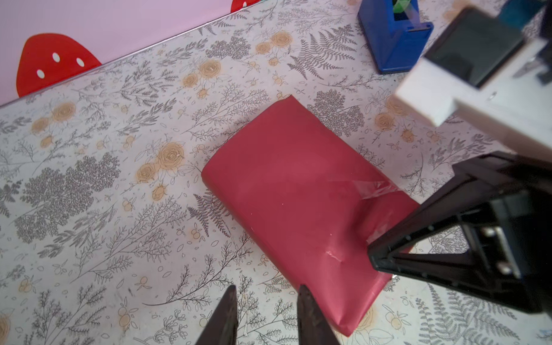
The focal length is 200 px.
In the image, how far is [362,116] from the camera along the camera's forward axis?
331 mm

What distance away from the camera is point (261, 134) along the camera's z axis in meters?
0.23

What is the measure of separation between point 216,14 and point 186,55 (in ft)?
0.41

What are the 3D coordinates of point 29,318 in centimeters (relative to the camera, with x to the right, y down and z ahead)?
(-30.0, 16.5, 22.7)

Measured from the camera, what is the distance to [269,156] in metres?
0.22

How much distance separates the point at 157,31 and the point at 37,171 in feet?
1.04

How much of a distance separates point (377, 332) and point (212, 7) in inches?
23.16

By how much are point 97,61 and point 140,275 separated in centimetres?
40.8

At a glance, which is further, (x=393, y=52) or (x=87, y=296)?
(x=393, y=52)

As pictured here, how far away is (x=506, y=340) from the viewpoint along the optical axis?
0.22 m

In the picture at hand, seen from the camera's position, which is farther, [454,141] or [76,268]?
[454,141]

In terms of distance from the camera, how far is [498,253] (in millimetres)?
115

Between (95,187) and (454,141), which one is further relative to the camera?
(454,141)

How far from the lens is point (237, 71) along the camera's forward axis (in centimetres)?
37.1

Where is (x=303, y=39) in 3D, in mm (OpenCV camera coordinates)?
(51, -238, 400)

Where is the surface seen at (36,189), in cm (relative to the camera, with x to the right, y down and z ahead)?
(-36.0, 2.4, 29.0)

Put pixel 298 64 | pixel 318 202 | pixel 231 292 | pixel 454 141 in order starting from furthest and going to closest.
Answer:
pixel 298 64
pixel 454 141
pixel 318 202
pixel 231 292

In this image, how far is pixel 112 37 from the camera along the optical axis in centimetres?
38.7

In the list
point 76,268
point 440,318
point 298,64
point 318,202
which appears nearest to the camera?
point 318,202

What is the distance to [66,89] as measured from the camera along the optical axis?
1.188 feet

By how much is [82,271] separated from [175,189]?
0.15 meters

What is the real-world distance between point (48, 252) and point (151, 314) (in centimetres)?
17.0

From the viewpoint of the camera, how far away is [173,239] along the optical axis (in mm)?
261
